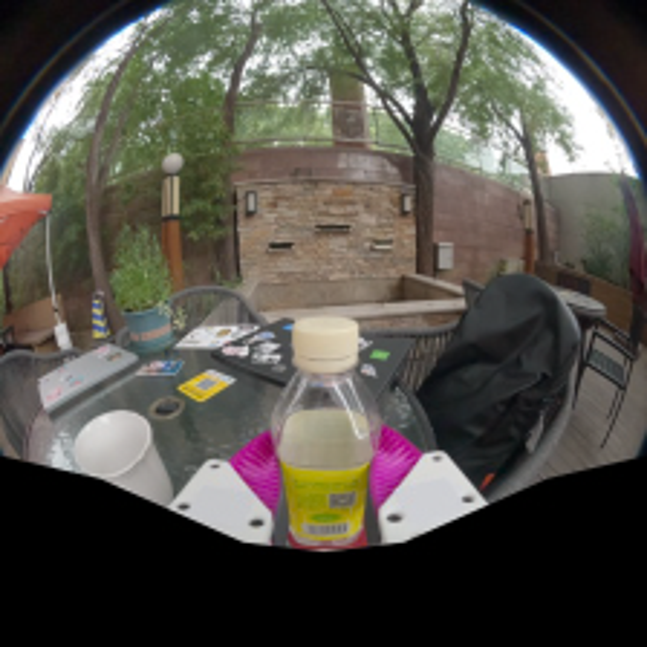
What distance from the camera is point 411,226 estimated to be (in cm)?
353.5

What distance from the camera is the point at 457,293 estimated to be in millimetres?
2382

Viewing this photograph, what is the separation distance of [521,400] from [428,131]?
4063mm

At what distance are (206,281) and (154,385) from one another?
10.627 feet

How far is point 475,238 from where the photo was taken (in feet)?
12.349

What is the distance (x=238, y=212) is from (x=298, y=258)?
1.076m

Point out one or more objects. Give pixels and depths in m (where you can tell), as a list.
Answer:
- flat grey case (85, 374)
- chair (570, 391)
- brick chimney (348, 111): 2.890 m
- potted plant (142, 293): 0.515 m
- white cap (327, 345)
- worktop (203, 428): 0.268 m

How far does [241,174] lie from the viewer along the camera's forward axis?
2.979m

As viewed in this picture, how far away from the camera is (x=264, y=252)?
3.280m

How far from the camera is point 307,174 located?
3.159 m

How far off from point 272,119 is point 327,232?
203.5 centimetres

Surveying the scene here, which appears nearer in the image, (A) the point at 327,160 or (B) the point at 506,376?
(B) the point at 506,376

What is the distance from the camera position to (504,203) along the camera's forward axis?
11.990ft

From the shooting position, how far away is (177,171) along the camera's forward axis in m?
1.951

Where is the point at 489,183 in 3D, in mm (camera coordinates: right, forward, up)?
(3174, 3495, 2676)

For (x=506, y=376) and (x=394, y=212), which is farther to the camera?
(x=394, y=212)

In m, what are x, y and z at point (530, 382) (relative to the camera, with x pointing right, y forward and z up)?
(0.296, 0.263, -0.088)
